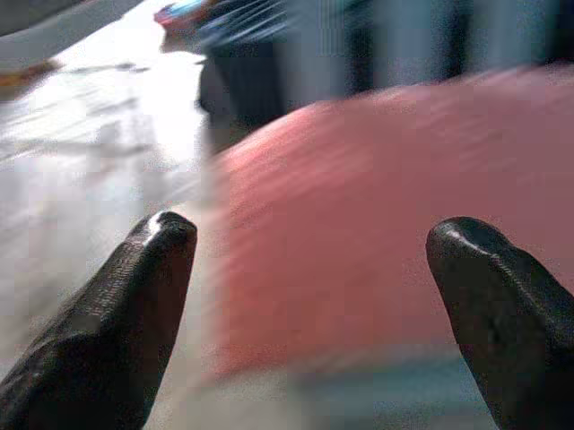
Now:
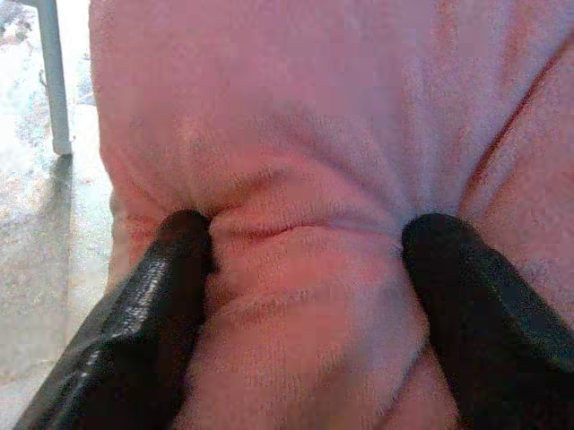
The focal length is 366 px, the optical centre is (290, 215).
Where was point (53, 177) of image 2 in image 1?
hidden
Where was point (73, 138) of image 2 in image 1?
hidden
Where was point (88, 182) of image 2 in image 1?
hidden
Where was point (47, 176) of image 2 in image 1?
hidden
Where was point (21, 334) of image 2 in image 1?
hidden
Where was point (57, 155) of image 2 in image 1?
hidden
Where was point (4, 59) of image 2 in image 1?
[111, 197]
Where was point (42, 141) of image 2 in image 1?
hidden
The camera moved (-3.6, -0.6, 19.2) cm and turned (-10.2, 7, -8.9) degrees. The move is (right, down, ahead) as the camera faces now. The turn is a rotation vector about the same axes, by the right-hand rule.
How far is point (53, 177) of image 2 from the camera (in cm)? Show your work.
Match in image 1: hidden, so can't triangulate
Depth by eye ≈ 49.0 cm
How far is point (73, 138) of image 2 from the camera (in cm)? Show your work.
Match in image 1: hidden, so can't triangulate
Depth by eye ≈ 52.5 cm
